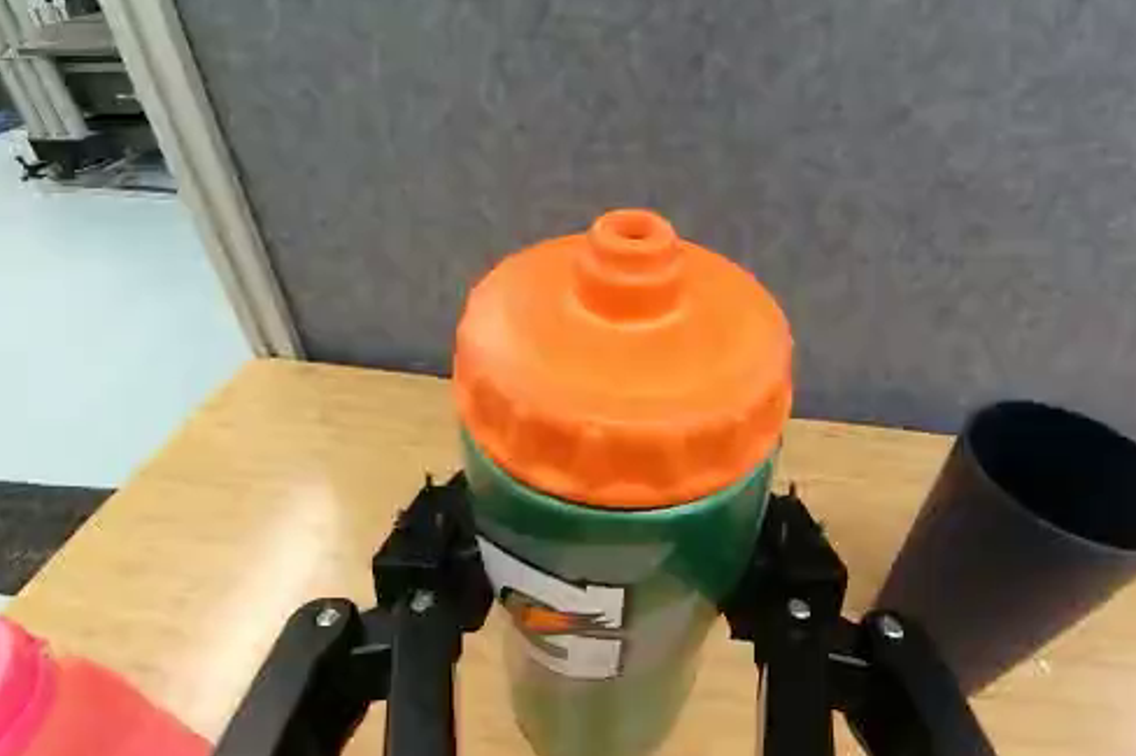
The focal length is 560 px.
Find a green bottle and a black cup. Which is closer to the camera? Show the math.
Green bottle: pixel (625, 359), depth ~ 9.6 cm
Black cup: pixel (1044, 485), depth ~ 29.3 cm
Compare the depths: 9.6 < 29.3
Answer: green bottle
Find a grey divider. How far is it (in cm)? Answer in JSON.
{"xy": [971, 61], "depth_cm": 34.5}
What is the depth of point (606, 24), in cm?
35.8
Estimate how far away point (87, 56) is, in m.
2.241
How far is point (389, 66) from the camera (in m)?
0.389
